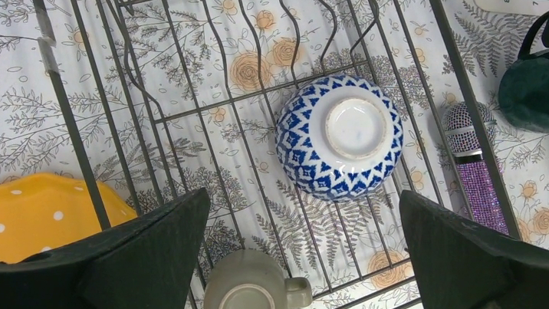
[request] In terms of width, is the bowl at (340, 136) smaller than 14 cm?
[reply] Yes
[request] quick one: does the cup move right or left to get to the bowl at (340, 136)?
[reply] Right
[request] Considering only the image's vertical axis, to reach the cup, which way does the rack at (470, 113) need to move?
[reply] Down
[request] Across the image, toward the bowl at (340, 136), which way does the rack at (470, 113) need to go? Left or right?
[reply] Left
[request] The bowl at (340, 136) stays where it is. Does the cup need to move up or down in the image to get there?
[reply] Up
